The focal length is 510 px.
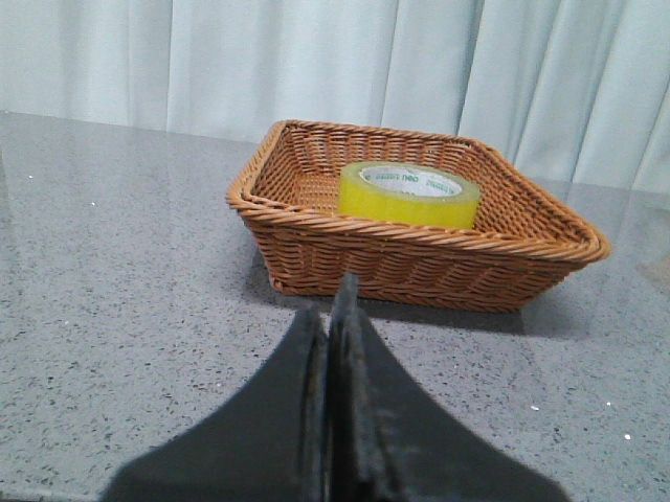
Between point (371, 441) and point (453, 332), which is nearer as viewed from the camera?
point (371, 441)

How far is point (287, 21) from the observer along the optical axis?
719 millimetres

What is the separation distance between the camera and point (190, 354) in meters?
0.271

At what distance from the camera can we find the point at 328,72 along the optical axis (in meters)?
0.742

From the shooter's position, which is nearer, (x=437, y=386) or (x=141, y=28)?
(x=437, y=386)

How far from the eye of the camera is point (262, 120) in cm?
76.9

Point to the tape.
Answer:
[408, 192]

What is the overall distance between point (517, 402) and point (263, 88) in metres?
0.600

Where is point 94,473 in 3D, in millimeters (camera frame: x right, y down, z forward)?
(-91, 92, 194)

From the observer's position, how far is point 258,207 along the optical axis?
0.295 metres

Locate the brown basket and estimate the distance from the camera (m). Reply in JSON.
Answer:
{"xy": [419, 267], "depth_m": 0.314}

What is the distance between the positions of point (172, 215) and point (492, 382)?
301 mm

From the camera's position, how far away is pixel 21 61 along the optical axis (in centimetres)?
73.9

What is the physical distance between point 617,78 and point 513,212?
0.447 meters

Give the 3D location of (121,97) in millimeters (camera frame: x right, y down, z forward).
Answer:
(-312, -190, 755)

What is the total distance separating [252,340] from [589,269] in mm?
321

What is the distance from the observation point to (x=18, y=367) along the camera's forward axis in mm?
245

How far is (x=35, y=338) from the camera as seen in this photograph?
26.7 centimetres

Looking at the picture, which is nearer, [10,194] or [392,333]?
[392,333]
